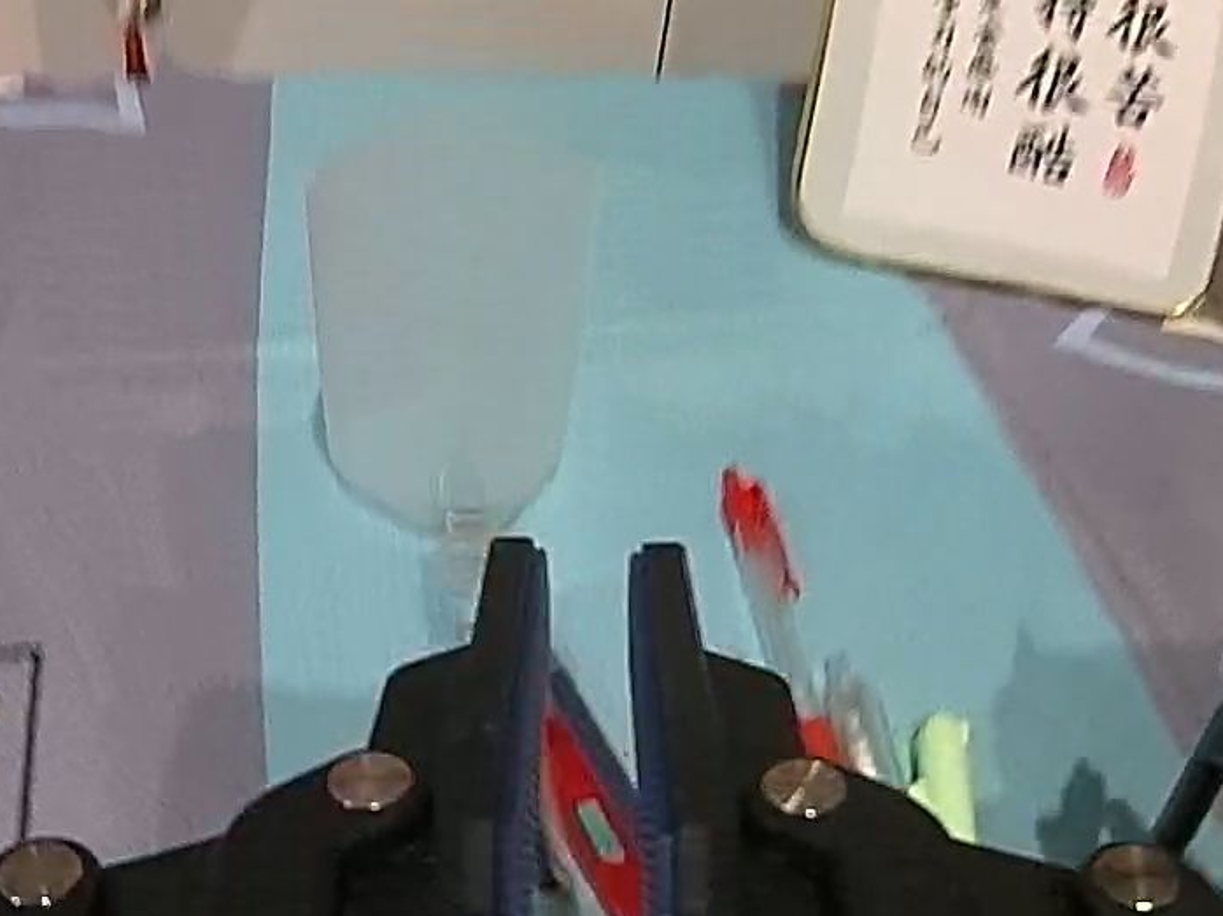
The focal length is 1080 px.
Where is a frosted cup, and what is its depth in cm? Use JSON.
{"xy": [465, 293], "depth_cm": 25.1}
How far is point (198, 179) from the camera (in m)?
0.422
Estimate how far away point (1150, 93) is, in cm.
40.1
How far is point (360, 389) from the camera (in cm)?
28.0
